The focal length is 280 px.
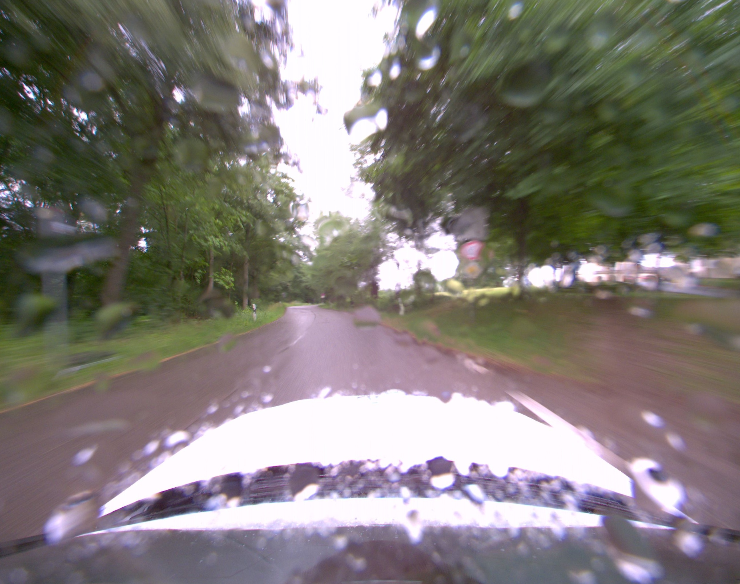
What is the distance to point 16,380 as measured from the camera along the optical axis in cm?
424

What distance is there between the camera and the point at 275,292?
6426cm

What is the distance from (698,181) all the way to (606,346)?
309 cm

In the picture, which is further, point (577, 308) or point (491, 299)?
point (491, 299)

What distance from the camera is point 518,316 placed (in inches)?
306

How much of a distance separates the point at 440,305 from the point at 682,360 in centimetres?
908

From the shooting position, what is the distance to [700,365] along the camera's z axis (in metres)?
4.50

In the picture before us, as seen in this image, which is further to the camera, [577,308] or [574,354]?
[577,308]

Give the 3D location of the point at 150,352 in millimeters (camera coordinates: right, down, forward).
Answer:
(-5387, 1459, 6628)

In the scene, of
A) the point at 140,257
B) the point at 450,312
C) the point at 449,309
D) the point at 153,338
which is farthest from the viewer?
the point at 140,257

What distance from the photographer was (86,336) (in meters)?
6.90

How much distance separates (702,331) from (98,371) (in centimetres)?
1142

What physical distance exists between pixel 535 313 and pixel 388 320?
22.9ft

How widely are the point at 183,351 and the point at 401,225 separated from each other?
8.20 m

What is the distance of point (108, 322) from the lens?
8925mm

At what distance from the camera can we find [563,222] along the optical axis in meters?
11.9

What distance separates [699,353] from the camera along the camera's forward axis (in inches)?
186

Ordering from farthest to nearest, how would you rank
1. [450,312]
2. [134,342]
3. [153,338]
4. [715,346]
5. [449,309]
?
[449,309] → [450,312] → [153,338] → [134,342] → [715,346]

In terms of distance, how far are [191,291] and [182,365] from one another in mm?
14286

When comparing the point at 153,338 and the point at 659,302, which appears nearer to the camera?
the point at 659,302

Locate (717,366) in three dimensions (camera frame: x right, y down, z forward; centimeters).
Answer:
(547, 121, 442)

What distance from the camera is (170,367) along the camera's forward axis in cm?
599

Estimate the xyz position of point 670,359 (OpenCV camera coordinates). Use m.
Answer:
(5.07, 1.17, 4.76)
